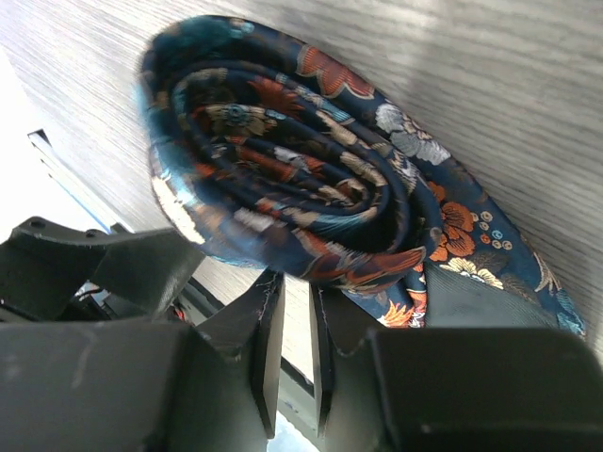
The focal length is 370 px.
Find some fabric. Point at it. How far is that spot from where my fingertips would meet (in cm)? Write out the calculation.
Where the fingertips would meet: pixel (295, 270), depth ~ 14.9 cm
Fabric: pixel (287, 169), depth ~ 11.5 cm
Ahead = object depth - fingertip depth = 11.5 - 14.9 = -3.4 cm
Right of the fingertips ~ -0.2 cm
Down from the fingertips ~ -3.6 cm
Distance = sqrt(ahead**2 + right**2 + down**2) = sqrt((-3.4)**2 + (-0.2)**2 + (-3.6)**2) = 5.0 cm
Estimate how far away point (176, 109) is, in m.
0.106
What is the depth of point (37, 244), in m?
0.217
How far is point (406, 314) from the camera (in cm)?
15.1
